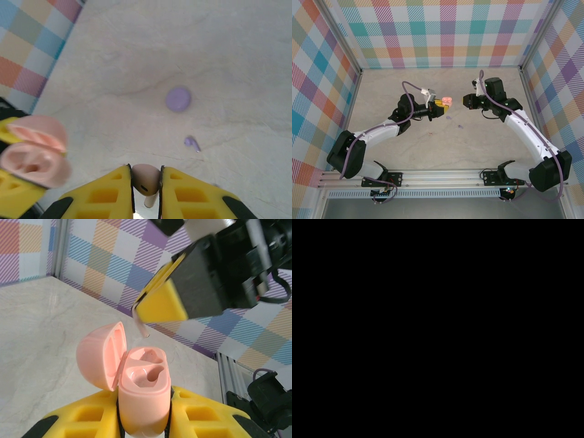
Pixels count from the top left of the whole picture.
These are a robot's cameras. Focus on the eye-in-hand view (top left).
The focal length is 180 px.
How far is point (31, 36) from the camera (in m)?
0.655
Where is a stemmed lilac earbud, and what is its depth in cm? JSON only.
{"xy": [192, 143], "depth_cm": 32.1}
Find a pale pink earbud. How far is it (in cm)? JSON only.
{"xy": [145, 181], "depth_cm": 8.5}
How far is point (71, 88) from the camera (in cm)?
58.2
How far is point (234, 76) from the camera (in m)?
0.325
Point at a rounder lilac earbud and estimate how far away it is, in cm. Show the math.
Location: (178, 99)
Edges: (165, 99), (191, 99)
Apparent size = 191 - 165 = 26 px
Real size ≈ 5.0 cm
Distance from the camera = focal length × real size / apparent size = 180 × 5.0 / 26 = 34.6 cm
